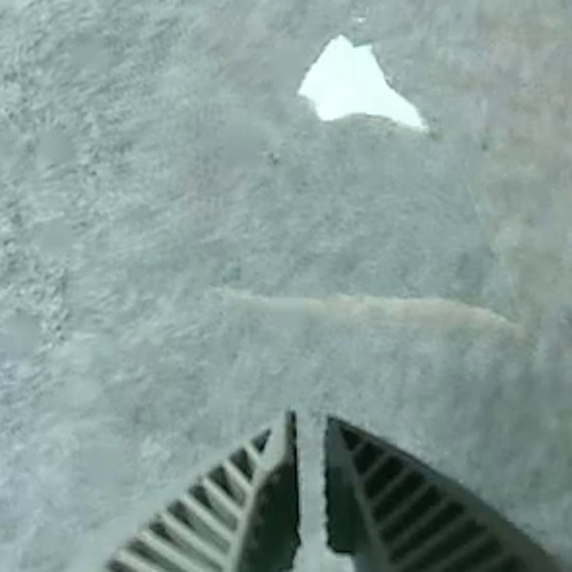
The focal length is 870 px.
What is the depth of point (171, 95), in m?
0.206
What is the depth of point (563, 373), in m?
0.166
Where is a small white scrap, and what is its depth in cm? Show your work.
Position in the image: (361, 86)
Endpoints: (331, 121), (388, 79)
Size in the image = sqrt((388 - 331)^2 + (121 - 79)^2) = 71 px
Actual size: about 1.5 cm
Depth = focal length * actual size / size in the image = 870 * 1.5 / 71 = 18.4 cm
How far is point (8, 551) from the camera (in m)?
0.186
